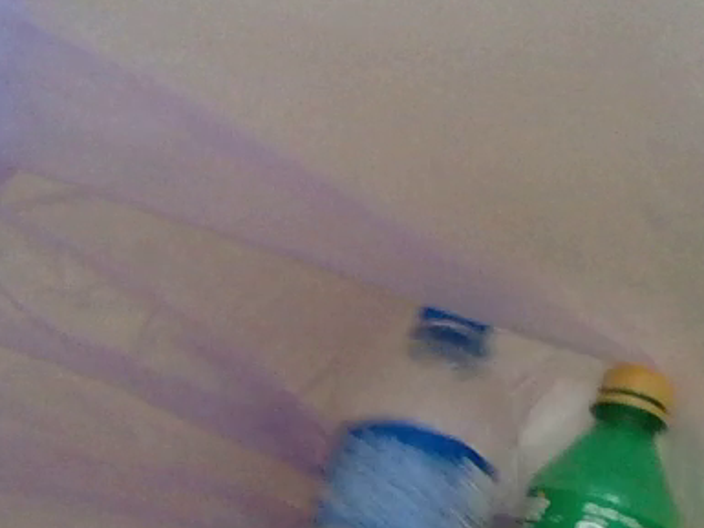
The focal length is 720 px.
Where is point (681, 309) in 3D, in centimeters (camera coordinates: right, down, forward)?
(15.2, 2.1, 31.9)

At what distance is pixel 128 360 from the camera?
13.97 inches

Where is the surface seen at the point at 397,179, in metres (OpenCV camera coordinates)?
(0.023, -0.041, 0.359)

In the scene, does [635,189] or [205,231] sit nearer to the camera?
[635,189]

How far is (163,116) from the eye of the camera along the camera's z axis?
36.6cm

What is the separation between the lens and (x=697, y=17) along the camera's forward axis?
32.8 cm

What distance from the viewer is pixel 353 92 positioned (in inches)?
14.28

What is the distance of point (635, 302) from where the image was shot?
31.8 cm

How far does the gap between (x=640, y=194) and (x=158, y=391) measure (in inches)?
9.68

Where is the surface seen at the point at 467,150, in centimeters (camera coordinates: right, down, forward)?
(5.6, -5.4, 35.0)

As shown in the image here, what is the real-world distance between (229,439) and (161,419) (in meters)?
0.035

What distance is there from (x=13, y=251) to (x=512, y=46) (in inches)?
10.65

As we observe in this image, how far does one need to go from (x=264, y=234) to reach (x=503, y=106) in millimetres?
133

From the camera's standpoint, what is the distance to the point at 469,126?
0.350 m

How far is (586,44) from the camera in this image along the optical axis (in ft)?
1.109

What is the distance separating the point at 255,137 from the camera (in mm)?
376

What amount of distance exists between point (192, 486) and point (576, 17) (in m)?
0.279

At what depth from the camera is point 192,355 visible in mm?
350

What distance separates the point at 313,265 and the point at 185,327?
0.069 metres
